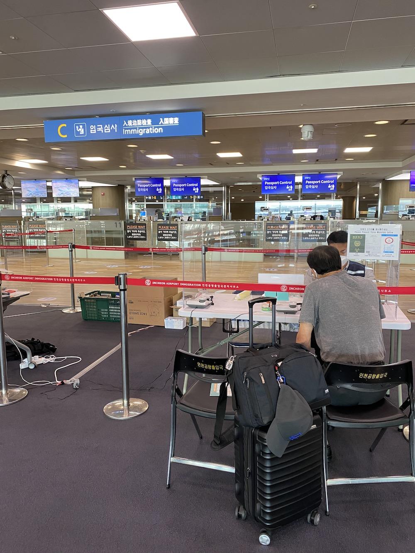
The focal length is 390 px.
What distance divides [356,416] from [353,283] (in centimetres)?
71

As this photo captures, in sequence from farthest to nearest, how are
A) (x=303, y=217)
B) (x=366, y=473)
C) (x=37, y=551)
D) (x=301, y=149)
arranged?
(x=303, y=217)
(x=301, y=149)
(x=366, y=473)
(x=37, y=551)

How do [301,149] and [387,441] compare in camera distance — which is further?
[301,149]

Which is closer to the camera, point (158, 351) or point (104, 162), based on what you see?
point (158, 351)

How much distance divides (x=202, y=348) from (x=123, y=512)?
1838 millimetres

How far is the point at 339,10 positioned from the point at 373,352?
8.55ft

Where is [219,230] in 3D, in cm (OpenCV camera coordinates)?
(39, -147, 1243)

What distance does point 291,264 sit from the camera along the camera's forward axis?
11.0 metres

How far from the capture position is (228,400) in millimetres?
2221

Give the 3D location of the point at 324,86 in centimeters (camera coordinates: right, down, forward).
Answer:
(130, -210, 427)

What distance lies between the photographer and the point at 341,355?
2.17m

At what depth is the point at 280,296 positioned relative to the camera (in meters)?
3.37

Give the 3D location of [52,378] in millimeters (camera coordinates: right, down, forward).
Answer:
(-1480, 974, 3693)

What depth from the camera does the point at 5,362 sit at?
10.6 feet

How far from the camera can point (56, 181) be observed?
1436cm

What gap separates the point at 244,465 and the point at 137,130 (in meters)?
4.26

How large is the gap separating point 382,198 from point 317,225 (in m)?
7.68

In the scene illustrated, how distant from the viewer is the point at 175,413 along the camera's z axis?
86.0 inches

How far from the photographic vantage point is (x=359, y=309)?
213 cm

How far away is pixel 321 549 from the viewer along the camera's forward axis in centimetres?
174

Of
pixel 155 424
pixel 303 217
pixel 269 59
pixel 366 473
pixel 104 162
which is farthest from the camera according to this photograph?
pixel 303 217

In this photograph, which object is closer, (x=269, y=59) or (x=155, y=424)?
(x=155, y=424)

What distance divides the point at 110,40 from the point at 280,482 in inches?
147
